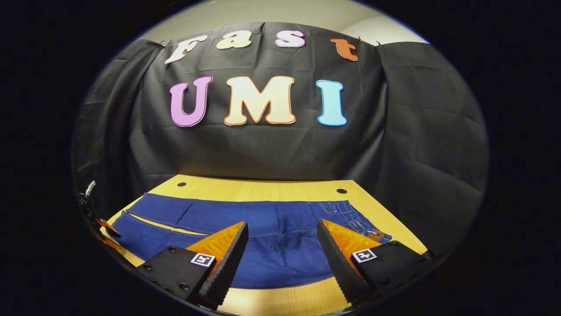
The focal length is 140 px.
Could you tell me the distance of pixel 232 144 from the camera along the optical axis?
2.434 feet

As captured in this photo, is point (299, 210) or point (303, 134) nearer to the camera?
point (299, 210)

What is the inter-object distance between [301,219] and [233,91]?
761mm

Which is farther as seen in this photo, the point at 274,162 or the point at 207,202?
the point at 274,162

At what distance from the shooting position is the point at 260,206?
0.524 meters

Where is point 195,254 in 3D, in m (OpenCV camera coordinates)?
(-0.050, 0.058, 0.064)

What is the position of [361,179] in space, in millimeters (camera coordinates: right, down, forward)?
(600, 62, 896)

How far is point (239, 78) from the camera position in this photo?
616 mm

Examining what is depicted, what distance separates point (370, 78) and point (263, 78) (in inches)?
30.29

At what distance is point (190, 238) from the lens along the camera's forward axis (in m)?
0.302

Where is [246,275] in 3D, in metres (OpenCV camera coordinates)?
(-0.061, 0.239, 0.213)

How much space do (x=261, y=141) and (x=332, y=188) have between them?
476mm

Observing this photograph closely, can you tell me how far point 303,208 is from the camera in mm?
527

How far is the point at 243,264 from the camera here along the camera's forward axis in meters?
0.246

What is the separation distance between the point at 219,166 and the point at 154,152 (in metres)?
0.508

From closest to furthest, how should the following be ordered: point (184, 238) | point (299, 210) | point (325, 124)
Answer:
point (184, 238), point (299, 210), point (325, 124)

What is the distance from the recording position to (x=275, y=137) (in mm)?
749

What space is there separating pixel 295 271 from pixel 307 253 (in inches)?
2.68

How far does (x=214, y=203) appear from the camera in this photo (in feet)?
1.683

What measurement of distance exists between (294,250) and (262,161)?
571 millimetres

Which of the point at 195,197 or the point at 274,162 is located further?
the point at 274,162

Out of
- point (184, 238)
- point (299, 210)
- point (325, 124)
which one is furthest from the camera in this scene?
point (325, 124)

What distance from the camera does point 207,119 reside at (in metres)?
0.678
